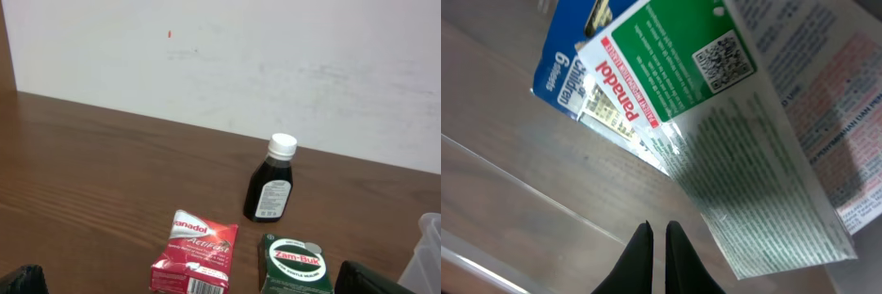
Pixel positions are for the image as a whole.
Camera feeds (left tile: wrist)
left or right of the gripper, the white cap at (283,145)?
Right, no doubt.

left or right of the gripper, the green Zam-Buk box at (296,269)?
Right, no doubt.

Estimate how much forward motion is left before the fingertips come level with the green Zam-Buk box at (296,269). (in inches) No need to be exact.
6 inches from the fingertips.

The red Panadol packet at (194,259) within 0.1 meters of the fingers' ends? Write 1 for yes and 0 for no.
0

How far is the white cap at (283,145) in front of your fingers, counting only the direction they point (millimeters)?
Something like 241 millimeters.

